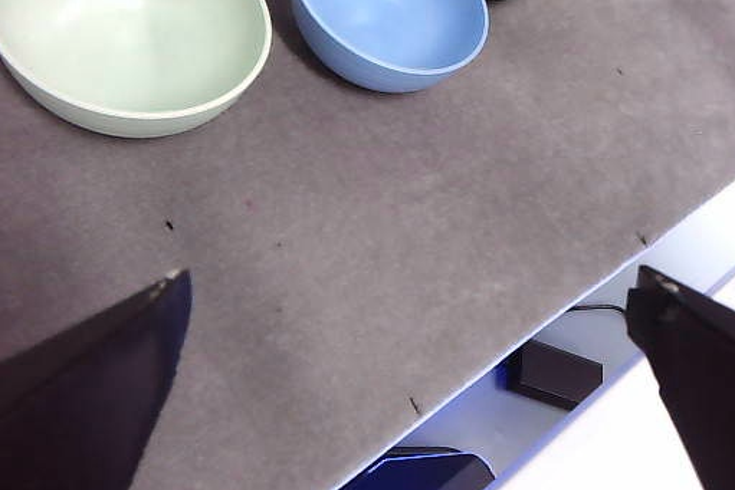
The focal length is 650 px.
Q1. From the jaws, how far left or right is the blue bowl at pixel column 389, row 6, in millimeters?
A1. For the blue bowl at pixel column 389, row 6: 18 millimetres left.

Q2. From this vantage point, how far off is the blue bowl at pixel column 389, row 6, in millimeters?
A2. Depth: 477 millimetres.

